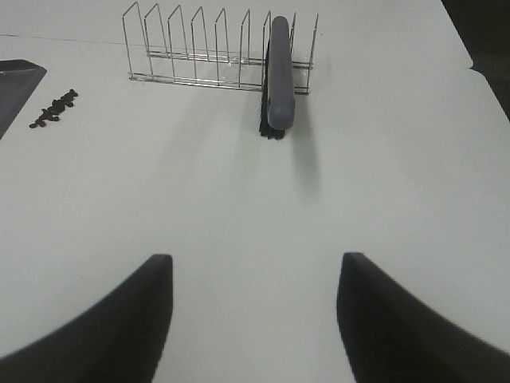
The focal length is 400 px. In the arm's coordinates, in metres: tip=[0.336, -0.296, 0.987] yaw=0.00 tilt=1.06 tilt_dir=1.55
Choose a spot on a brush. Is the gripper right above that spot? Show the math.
Brush: at (278, 72)
Spot straight below the gripper: below the image
Error right in the image ≈ 0.039 m
Error up in the image ≈ 0.316 m
Image right, in the arm's axes = (cos(yaw), sin(yaw)) = (cos(0.00), sin(0.00)) = (1.000, 0.000)
Image up, in the arm's axes = (-sin(yaw), cos(yaw)) = (0.000, 1.000)
Move = error right · image right + error up · image up = 0.039 · (1.000, 0.000) + 0.316 · (0.000, 1.000) = (0.039, 0.316) m
New position = tip + move = (0.336, -0.296) + (0.039, 0.316) = (0.375, 0.020) m
Distance to move = √(0.039² + 0.316²) = 0.318 m
Lined up (within 0.02 m)? 0.318 ≥ 0.02, so no
